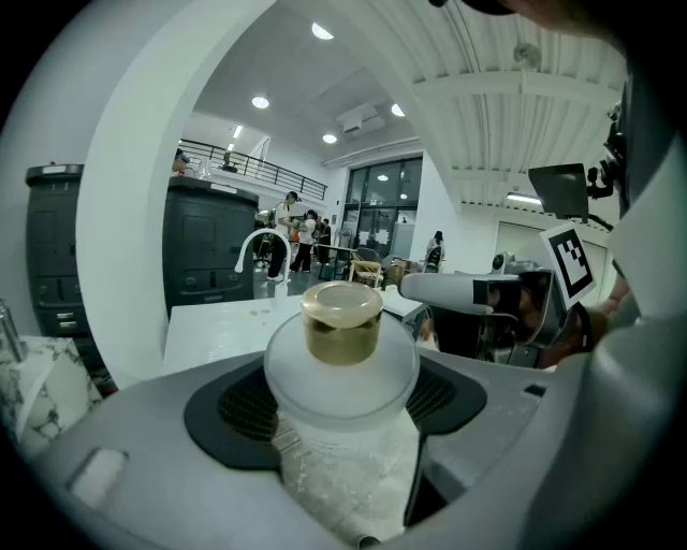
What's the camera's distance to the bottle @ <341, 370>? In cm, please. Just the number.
7.4
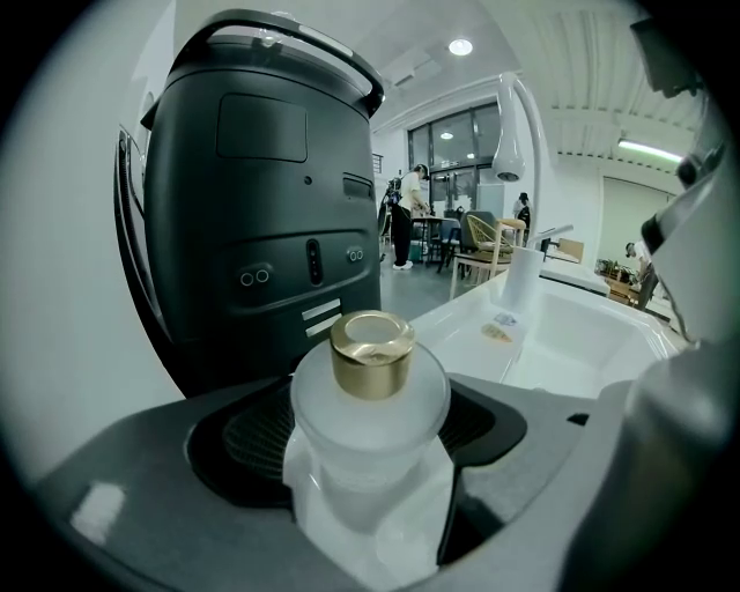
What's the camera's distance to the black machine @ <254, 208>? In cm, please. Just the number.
22.8
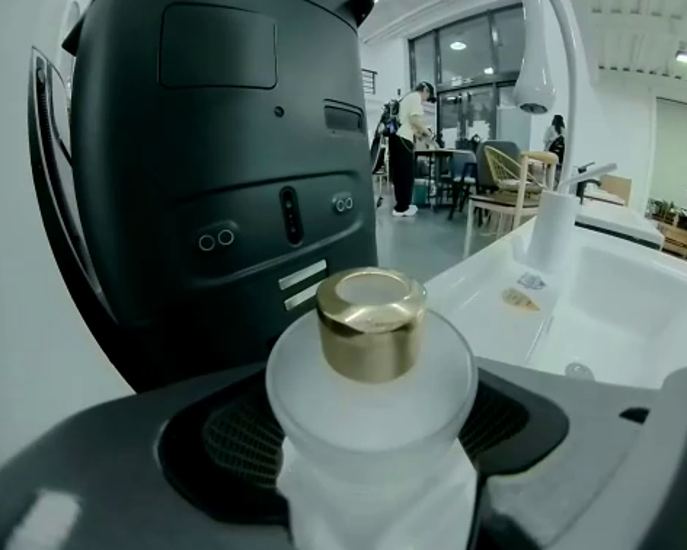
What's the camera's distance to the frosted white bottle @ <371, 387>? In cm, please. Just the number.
7.5
